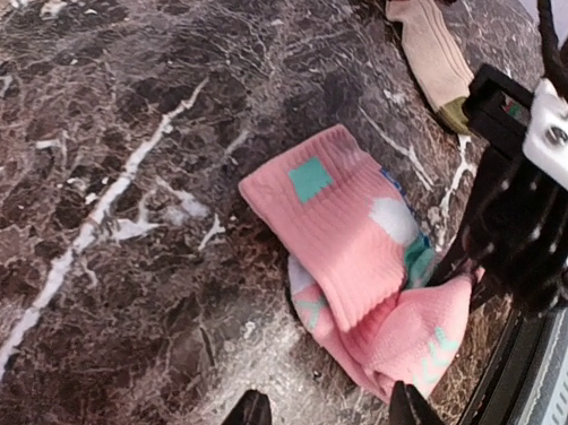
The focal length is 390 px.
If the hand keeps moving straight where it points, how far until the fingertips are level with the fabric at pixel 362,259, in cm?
8.2 centimeters.
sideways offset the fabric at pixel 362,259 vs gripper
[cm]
1.6 centimeters right.
